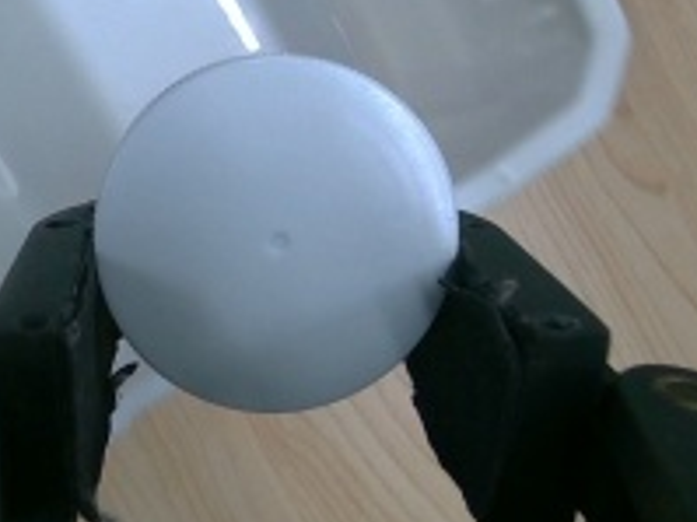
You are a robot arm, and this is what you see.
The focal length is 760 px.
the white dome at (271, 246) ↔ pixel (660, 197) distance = 0.26 m.
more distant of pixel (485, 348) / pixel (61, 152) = Pixel (61, 152).
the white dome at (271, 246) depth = 0.09 m.
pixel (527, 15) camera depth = 0.29 m.
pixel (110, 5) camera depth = 0.25 m.
